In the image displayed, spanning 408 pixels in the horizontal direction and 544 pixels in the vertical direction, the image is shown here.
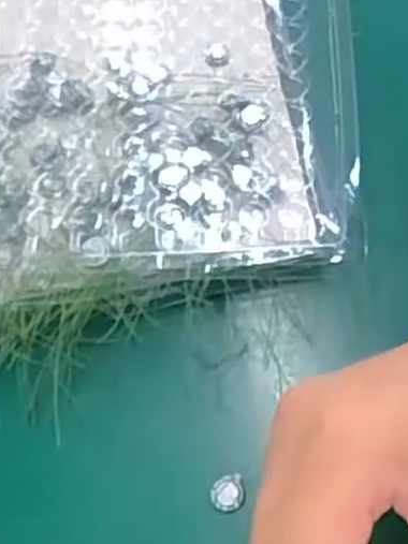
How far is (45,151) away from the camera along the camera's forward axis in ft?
1.18

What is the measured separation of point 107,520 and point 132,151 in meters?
0.15

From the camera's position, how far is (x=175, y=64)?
36.9cm

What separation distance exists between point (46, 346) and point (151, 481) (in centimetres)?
6.9

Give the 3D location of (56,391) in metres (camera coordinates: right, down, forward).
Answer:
(-0.058, 0.047, 0.328)

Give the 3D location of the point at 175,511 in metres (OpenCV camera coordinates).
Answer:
(-0.010, 0.091, 0.307)

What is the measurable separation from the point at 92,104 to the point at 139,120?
0.083 feet

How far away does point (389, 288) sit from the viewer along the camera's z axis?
1.118ft

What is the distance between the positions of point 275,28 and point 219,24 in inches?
1.12

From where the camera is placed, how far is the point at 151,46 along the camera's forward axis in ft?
1.22

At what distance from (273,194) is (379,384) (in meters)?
0.15

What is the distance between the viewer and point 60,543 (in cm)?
31.0

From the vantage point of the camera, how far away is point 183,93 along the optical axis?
361 millimetres

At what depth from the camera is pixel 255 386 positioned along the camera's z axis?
32.8 cm

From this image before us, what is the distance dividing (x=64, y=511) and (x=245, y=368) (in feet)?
0.29

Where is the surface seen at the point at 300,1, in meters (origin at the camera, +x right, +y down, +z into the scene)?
(0.047, -0.133, 0.372)

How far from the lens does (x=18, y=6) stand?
38.8 centimetres

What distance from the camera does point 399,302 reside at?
1.109 feet
